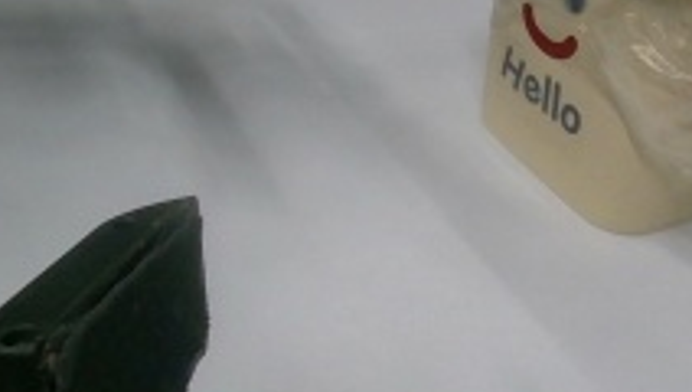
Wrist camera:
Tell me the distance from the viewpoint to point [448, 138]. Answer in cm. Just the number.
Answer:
42.0
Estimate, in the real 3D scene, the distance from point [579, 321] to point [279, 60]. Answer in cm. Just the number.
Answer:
27.9
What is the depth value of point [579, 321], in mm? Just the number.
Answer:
307
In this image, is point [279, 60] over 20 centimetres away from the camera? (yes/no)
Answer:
Yes
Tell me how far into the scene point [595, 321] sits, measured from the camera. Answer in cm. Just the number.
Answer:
30.7
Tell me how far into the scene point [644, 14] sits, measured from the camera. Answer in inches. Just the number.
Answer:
11.5
